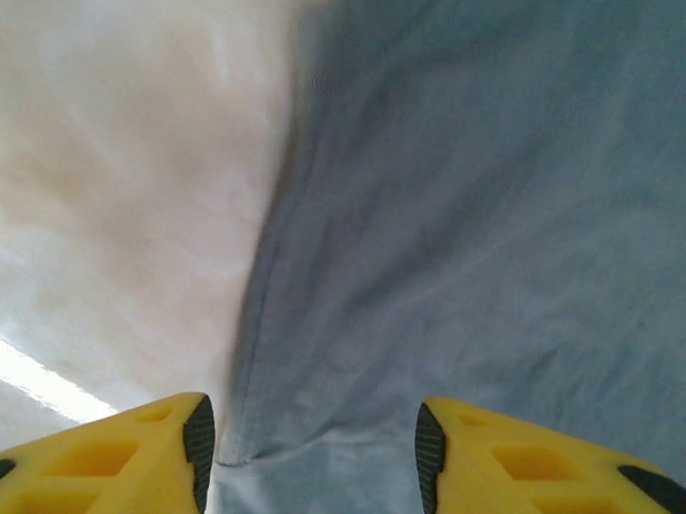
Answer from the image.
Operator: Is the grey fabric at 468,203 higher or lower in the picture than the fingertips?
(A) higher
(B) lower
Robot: (A) higher
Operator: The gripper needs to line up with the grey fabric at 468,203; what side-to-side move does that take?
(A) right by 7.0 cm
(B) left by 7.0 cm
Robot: (A) right by 7.0 cm
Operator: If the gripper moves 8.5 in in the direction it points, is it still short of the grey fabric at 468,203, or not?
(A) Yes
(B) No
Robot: (B) No
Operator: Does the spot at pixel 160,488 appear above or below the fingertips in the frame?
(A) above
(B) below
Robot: (B) below
